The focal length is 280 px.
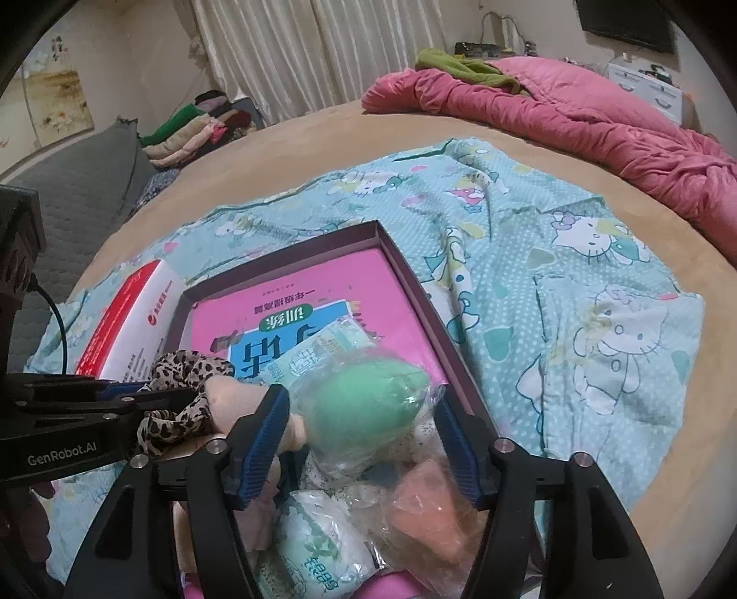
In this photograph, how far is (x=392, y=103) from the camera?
767 millimetres

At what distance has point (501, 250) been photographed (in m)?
0.24

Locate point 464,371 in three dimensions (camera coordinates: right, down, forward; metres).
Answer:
(0.056, 0.031, 0.150)

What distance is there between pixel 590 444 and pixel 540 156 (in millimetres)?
497

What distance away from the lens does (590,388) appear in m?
0.14

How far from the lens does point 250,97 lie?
1855 millimetres

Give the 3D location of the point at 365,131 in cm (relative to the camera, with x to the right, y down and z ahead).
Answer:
(0.5, -51.4, 67.5)

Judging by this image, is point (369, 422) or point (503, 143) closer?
point (369, 422)

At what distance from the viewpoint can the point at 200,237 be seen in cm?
44.8

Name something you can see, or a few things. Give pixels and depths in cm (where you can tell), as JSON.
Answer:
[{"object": "bagged orange sponge", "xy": [433, 502], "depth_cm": 8.5}, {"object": "clear bag", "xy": [363, 396]}, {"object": "green tissue pack", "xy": [318, 548], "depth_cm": 8.3}, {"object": "teal cartoon-cat sheet", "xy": [575, 286], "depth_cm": 19.0}, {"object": "pink quilt", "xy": [575, 110]}, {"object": "beige plush", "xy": [240, 392], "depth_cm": 12.4}]

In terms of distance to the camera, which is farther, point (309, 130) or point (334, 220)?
point (309, 130)

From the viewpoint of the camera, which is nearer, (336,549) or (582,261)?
(336,549)

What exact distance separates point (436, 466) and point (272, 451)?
66 mm

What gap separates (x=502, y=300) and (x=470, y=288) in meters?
0.04

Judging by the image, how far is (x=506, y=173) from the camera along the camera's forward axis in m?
0.33

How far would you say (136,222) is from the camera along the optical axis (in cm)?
76.3

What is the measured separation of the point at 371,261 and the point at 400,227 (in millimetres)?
72

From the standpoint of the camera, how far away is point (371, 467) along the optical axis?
135 mm
